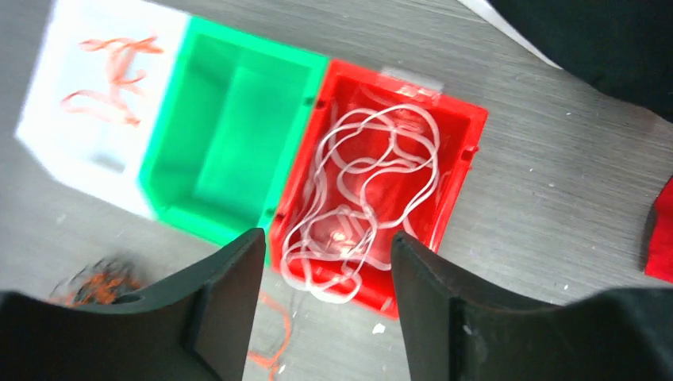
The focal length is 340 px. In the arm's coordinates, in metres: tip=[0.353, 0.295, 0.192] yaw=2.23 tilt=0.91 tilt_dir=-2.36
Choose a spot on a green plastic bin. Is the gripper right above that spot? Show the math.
Green plastic bin: pixel (244, 86)
Where the gripper would land: (357, 219)
Offset right in the image ≈ -0.112 m
Offset up in the image ≈ 0.131 m
Image right, in the arm's axes = (cos(yaw), sin(yaw)) = (cos(2.23), sin(2.23)) = (-0.612, 0.790)
Image up, in the arm's axes = (-sin(yaw), cos(yaw)) = (-0.790, -0.612)
Move = offset right * image right + offset up * image up = -0.112 * (-0.612, 0.790) + 0.131 * (-0.790, -0.612) = (-0.035, -0.169) m
New position = tip + move = (0.353, 0.295) + (-0.035, -0.169) = (0.318, 0.126) m
Distance to move = sqrt((-0.035)^2 + (-0.169)^2) = 0.173 m
Lined up (within 0.02 m)? 0.173 >= 0.02, so no
